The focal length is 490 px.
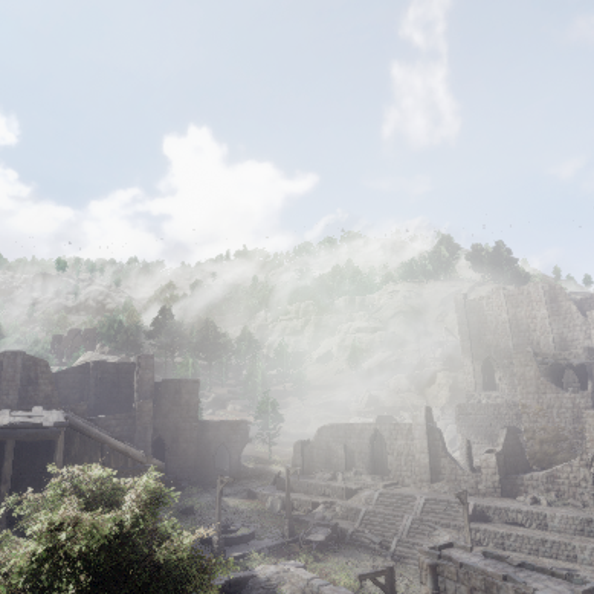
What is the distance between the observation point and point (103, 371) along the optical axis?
48.5 m

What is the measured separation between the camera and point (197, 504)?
44123mm

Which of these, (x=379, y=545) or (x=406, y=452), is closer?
(x=379, y=545)

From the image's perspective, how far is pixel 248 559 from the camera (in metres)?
32.8

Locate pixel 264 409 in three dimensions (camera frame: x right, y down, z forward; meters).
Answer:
(-4.36, 14.61, 65.42)

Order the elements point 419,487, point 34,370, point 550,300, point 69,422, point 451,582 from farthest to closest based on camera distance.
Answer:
1. point 550,300
2. point 419,487
3. point 34,370
4. point 69,422
5. point 451,582

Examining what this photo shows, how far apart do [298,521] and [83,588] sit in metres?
31.5

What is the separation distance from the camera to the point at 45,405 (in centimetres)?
3815

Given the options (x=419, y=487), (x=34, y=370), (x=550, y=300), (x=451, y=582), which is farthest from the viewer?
(x=550, y=300)

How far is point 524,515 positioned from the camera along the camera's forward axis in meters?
33.1

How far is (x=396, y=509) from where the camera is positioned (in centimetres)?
3824

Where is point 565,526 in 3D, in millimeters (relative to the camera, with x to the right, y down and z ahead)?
(16144, 13702, 31437)

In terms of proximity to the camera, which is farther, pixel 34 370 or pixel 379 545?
pixel 34 370

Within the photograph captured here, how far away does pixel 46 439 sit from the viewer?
2523cm

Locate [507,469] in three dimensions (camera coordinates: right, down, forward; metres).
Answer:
(16.24, 13.24, 39.84)

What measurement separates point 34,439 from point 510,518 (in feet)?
96.2

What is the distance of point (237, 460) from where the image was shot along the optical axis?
55.5 meters

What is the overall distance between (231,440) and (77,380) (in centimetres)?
1796

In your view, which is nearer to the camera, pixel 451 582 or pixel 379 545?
pixel 451 582

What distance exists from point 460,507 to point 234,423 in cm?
2764

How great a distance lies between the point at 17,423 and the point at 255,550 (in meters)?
17.4

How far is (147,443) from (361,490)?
18.0m

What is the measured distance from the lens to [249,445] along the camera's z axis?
2849 inches
